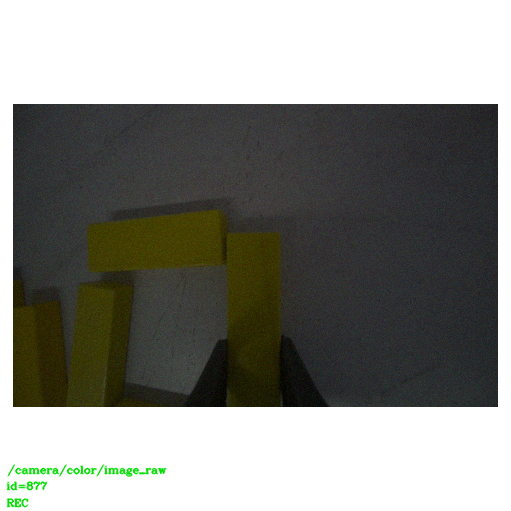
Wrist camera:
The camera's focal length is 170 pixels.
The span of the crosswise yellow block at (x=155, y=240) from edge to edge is 0.028 m.
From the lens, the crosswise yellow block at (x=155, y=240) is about 0.099 m away.
